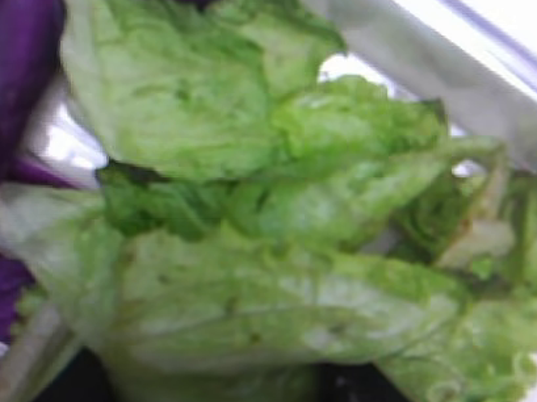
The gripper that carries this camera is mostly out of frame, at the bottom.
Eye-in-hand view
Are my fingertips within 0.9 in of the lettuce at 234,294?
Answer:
No
